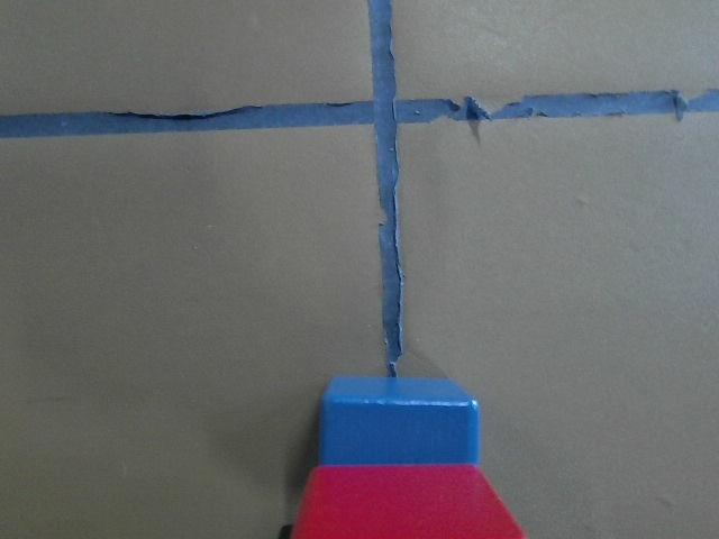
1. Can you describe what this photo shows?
A flat brownish surface is marked with two strips of worn, torn blue tape that cross each other. A glossy blue block sits near the bottom, with a bright red block-like object in front of it at the lower edge.
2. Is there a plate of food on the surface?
No, there is no plate of food in view.
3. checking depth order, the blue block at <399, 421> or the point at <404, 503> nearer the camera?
The point at <404, 503>
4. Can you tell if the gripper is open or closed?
No, the gripper's fingers can't be made out clearly enough here to say whether it is open or closed.
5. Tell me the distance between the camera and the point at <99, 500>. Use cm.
About 21.2 cm
